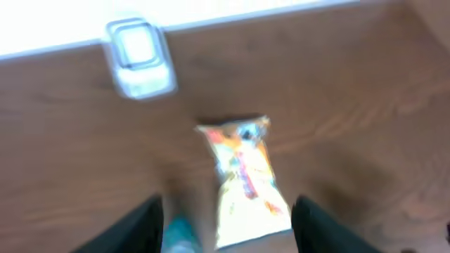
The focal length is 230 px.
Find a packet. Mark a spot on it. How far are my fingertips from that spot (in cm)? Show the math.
Where the fingertips would meet: at (224, 207), depth ≈ 9.5 cm
Packet: at (242, 179), depth ≈ 37.8 cm
Forward = object depth - fingertip depth = 37.8 - 9.5 = 28.3 cm
Right of the fingertips ≈ 2.8 cm
Down from the fingertips ≈ 5.3 cm
Distance = √(forward² + right² + down²) = √(28.3² + 2.8² + 5.3²) = 28.9 cm
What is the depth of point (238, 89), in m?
0.48
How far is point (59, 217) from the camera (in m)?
0.36
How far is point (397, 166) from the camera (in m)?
0.47
